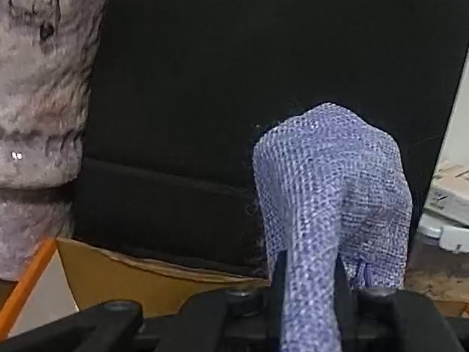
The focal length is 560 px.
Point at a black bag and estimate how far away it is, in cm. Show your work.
Pixel: (244, 14)
Opposite edges: (101, 42), (445, 130)
Span in pixels = sqrt((445 - 101)**2 + (130 - 42)**2) = 355 px
Actual span ~ 24.8 cm
Distance from the camera = focal length * actual span / span in pixels = 560 * 24.8 / 355 = 39.1 cm
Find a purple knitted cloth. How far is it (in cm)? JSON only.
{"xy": [332, 188], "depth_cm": 12.2}
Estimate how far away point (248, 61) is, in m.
0.376
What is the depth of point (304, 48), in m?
0.375
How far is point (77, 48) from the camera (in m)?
0.375
